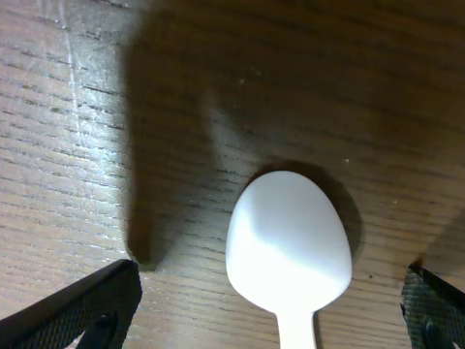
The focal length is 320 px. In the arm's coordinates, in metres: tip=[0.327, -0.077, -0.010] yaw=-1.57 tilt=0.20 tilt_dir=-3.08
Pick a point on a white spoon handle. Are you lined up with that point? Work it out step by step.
White spoon handle: pixel (295, 325)
Going straight down, the gripper lands at: (267, 288)
Gap right in the picture ≈ 0.010 m
Gap up in the picture ≈ -0.025 m
Picture right, in the arm's axes = (cos(yaw), sin(yaw)) = (cos(-1.57), sin(-1.57)) = (0.001, -1.000)
Picture up, in the arm's axes = (-sin(yaw), cos(yaw)) = (1.000, 0.001)
Move = gap right × picture right + gap up × picture up = 0.010 × (0.001, -1.000) + (-0.025) × (1.000, 0.001) = (-0.025, -0.010) m
Target = tip + move = (0.327, -0.077) + (-0.025, -0.010) = (0.302, -0.087) m
Distance to move = √((-0.025)² + (-0.010)²) = 0.027 m
Lined up (within 0.02 m)? 0.027 ≥ 0.02, so no
